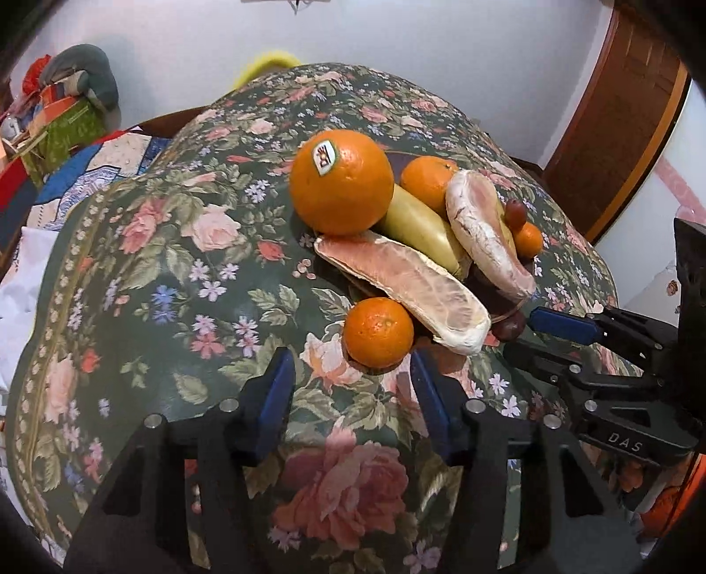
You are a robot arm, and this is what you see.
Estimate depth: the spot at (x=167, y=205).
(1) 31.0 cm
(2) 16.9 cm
2
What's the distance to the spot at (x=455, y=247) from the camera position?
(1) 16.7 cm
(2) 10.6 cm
1
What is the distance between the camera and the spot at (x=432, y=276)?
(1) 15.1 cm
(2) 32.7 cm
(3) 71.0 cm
1
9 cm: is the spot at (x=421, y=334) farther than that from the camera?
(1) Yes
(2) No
1
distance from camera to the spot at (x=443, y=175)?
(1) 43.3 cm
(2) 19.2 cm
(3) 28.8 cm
2
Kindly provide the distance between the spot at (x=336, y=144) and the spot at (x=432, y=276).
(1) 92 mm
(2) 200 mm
1
